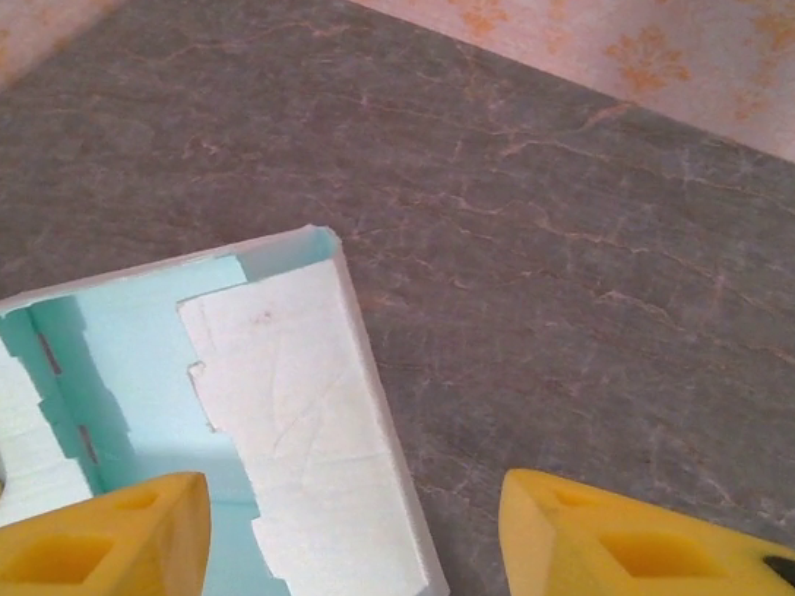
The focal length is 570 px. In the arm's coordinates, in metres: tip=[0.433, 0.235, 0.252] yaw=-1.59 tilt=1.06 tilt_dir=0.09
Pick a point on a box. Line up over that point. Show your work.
Box: at (295, 421)
Going straight down, the gripper lands at: (405, 558)
Gap right in the picture ≈ -0.021 m
Gap up in the picture ≈ 0.028 m
Picture right, in the arm's axes = (cos(yaw), sin(yaw)) = (cos(-1.59), sin(-1.59)) = (-0.019, -1.000)
Picture up, in the arm's axes = (-sin(yaw), cos(yaw)) = (1.000, -0.019)
Move = gap right * picture right + gap up * picture up = -0.021 * (-0.019, -1.000) + 0.028 * (1.000, -0.019) = (0.028, 0.020) m
New position = tip + move = (0.433, 0.235) + (0.028, 0.020) = (0.461, 0.255) m
Length of the move = sqrt(0.028^2 + 0.020^2) = 0.034 m
Lined up before the move (within 0.02 m)? 0.034 >= 0.02, so no
